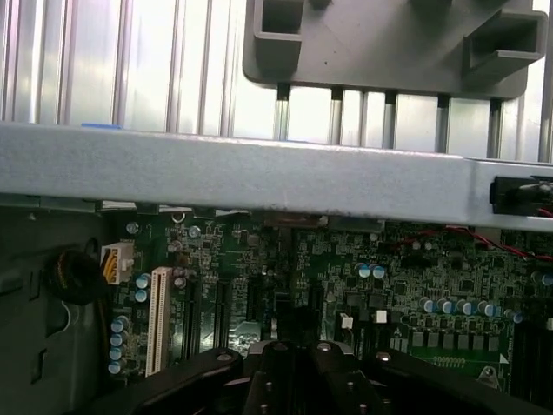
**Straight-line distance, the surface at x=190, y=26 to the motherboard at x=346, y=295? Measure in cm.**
22.1 cm

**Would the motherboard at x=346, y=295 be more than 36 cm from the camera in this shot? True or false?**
False

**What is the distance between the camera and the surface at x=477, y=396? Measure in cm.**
7.8 cm

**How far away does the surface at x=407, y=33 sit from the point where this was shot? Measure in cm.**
24.8 cm

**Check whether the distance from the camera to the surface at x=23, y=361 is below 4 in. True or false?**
False

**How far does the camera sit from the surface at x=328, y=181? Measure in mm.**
81 mm

